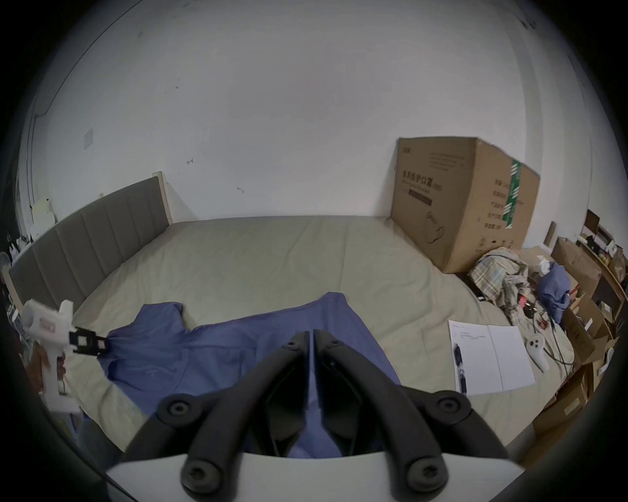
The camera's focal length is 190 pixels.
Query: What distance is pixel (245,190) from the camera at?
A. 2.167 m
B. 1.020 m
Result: B
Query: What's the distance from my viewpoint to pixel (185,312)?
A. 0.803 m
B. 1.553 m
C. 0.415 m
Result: C
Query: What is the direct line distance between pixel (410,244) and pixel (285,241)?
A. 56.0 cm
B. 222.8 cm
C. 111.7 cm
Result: A
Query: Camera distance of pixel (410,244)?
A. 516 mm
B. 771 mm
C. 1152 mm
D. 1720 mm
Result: B
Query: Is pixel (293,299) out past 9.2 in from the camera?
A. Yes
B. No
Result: A
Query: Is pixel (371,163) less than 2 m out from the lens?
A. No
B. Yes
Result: B
